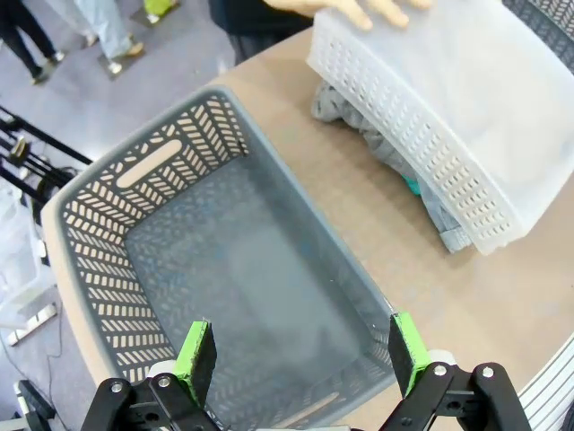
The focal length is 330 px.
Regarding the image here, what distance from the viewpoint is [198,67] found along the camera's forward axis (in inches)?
62.08

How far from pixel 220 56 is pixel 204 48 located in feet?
0.444

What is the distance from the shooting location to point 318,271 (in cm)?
34.9

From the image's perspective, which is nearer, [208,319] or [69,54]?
[208,319]

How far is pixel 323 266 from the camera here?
1.147 feet

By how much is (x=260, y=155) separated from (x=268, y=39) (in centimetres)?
43.1

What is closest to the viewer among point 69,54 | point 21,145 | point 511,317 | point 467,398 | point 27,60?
point 467,398

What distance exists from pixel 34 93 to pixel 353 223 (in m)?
2.682

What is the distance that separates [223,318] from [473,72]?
1.213ft

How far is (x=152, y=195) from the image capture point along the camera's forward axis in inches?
14.44

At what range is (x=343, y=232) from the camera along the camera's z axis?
1.183ft

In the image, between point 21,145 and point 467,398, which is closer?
point 467,398

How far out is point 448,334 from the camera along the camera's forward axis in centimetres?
31.1

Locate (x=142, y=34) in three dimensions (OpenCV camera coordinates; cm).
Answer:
(-95.2, -120.5, 176.7)

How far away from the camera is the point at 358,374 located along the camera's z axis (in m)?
0.256

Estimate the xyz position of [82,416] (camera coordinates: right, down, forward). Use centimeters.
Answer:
(-98.1, 95.8, 113.5)

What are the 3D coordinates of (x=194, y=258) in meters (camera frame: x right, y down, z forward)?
(-0.108, 0.048, 0.370)

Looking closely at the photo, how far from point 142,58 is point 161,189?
1770 mm

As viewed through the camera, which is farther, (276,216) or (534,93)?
(276,216)

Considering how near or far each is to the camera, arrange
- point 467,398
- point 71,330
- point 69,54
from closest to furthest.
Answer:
point 467,398, point 71,330, point 69,54

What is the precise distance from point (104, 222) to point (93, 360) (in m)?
0.190

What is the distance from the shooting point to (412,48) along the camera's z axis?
269 mm

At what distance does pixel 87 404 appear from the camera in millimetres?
1156
